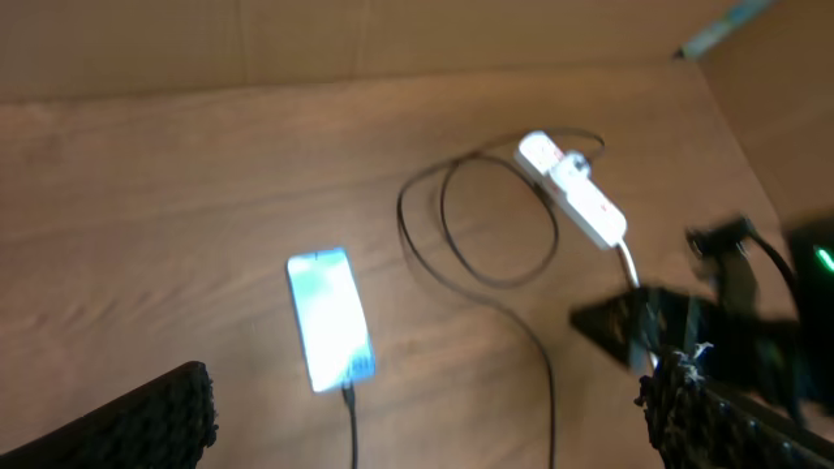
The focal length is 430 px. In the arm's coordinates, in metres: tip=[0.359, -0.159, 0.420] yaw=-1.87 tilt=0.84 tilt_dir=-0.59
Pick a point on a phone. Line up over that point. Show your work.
Phone: pixel (340, 358)
Where the gripper would land: (301, 384)
Error right in the picture ≈ 0.041 m
Error up in the picture ≈ 0.029 m
Picture right, in the arm's axes = (cos(yaw), sin(yaw)) = (cos(-1.87), sin(-1.87)) = (-0.295, -0.956)
Picture up, in the arm's axes = (-sin(yaw), cos(yaw)) = (0.956, -0.295)
Move = error right × picture right + error up × picture up = 0.041 × (-0.295, -0.956) + 0.029 × (0.956, -0.295) = (0.016, -0.048) m
Target = tip + move = (0.359, -0.159) + (0.016, -0.048) = (0.375, -0.207) m
Length of the move = √(0.016² + (-0.048)²) = 0.051 m
Lined up already (within 0.02 m)? 0.051 ≥ 0.02, so no
